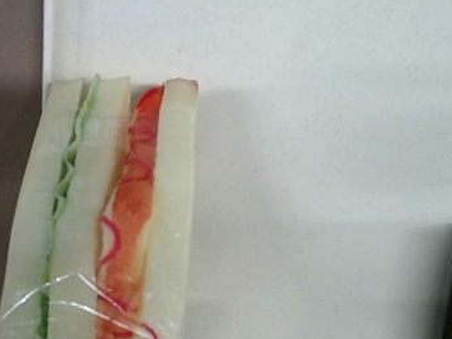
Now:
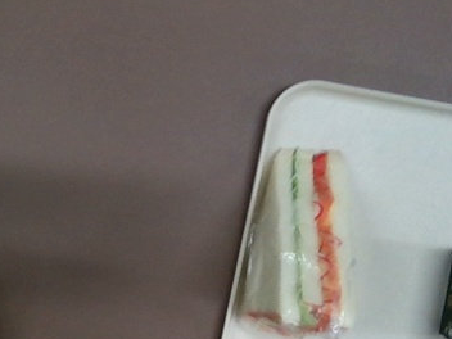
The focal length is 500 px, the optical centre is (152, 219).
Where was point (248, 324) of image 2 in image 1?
out of view
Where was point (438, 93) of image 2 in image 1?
out of view
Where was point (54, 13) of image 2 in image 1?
out of view
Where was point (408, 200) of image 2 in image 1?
[367, 139]
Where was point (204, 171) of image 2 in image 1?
out of view
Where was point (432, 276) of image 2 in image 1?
[420, 279]
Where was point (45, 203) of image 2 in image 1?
out of view
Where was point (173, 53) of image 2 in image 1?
out of view
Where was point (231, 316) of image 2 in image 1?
out of view
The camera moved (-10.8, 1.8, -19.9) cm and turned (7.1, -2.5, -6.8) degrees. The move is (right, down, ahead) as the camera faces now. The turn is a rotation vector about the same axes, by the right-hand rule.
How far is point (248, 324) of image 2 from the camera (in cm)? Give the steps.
In image 1: out of view, so can't triangulate
Estimated depth ≈ 41.0 cm
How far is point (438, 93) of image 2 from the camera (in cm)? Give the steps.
In image 1: out of view, so can't triangulate
Estimated depth ≈ 37.8 cm
